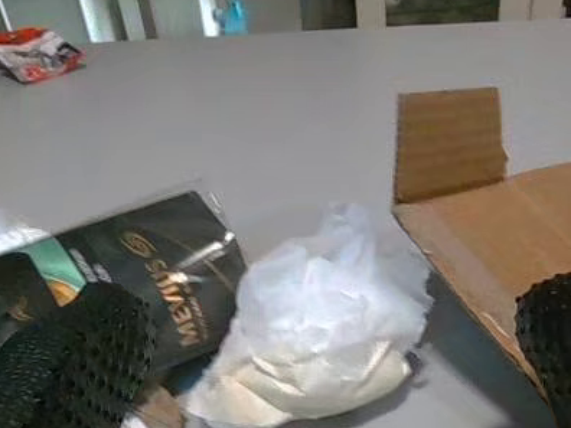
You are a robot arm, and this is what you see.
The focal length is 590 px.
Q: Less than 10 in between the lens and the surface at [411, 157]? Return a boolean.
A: true
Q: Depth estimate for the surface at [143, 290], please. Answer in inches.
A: Somewhere near 6.1 in.
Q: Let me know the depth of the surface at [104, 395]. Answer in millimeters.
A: Maybe 80 mm.
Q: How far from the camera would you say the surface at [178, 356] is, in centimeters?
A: The depth is 15.5 cm.
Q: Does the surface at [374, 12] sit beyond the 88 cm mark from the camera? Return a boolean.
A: true
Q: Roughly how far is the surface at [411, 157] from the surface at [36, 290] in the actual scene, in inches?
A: ~4.1 in
